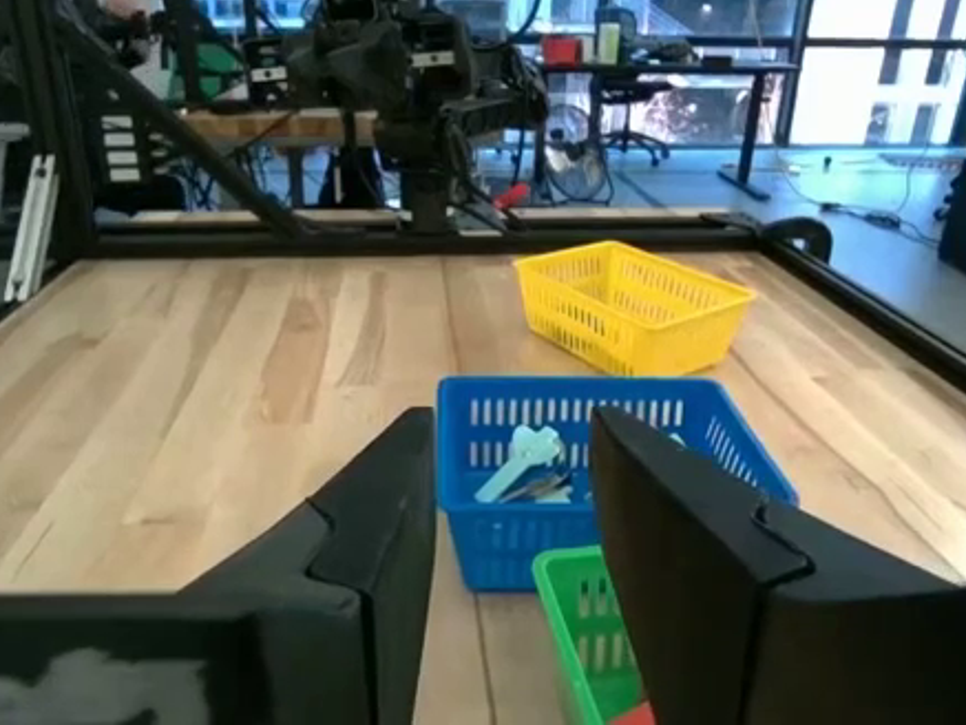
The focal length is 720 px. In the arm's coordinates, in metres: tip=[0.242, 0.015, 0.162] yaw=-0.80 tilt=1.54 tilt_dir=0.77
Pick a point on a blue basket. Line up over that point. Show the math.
Blue basket: at (505, 533)
Spot straight below the gripper: below the image
Error right in the image ≈ 0.003 m
Error up in the image ≈ 0.154 m
Image right, in the arm's axes = (cos(yaw), sin(yaw)) = (cos(-0.80), sin(-0.80)) = (0.697, -0.717)
Image up, in the arm's axes = (-sin(yaw), cos(yaw)) = (0.717, 0.697)
Move = error right * image right + error up * image up = 0.003 * (0.697, -0.717) + 0.154 * (0.717, 0.697) = (0.113, 0.105) m
Goal = tip + move = (0.242, 0.015) + (0.113, 0.105) = (0.355, 0.120) m
Distance to move = sqrt(0.113^2 + 0.105^2) = 0.154 m
Lined up to begin with (within 0.02 m)? 0.154 >= 0.02, so no
